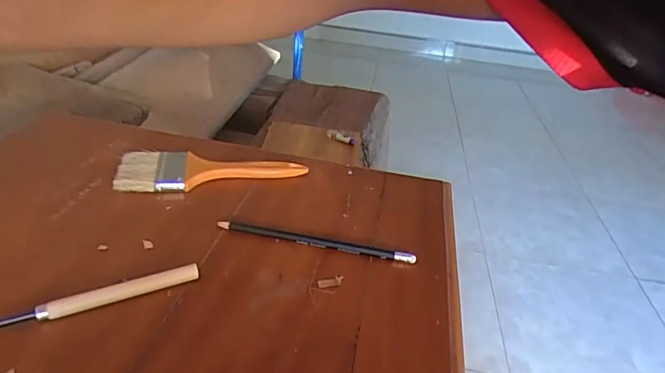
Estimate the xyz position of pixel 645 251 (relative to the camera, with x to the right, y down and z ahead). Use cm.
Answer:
(111.2, 23.3, 166.5)

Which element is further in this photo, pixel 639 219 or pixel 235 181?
pixel 639 219

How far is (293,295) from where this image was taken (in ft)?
1.184

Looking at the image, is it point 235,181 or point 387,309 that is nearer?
point 387,309

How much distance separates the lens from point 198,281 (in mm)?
362

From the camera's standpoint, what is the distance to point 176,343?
1.025 feet

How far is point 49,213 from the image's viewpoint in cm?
42.9

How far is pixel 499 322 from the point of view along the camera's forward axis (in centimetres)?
129.6

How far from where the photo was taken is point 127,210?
1.428ft

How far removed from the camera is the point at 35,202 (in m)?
0.430

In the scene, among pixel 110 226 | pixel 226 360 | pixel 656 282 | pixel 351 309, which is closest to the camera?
pixel 226 360

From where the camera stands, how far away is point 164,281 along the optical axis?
0.351m

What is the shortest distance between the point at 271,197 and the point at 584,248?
4.964ft

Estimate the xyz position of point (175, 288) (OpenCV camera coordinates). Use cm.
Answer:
(-11.9, 7.7, 35.4)

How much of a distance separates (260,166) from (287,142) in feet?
2.299

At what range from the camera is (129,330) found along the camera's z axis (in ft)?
1.045

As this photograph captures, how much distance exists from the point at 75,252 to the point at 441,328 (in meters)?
0.300

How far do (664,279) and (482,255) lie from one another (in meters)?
0.601

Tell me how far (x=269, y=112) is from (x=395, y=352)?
1224 millimetres

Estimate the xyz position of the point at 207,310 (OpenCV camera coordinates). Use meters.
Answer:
(-0.090, 0.089, 0.337)

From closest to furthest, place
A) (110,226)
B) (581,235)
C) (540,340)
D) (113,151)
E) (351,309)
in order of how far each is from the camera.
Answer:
1. (351,309)
2. (110,226)
3. (113,151)
4. (540,340)
5. (581,235)

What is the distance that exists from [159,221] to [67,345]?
140 millimetres

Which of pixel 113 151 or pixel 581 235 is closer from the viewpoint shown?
pixel 113 151
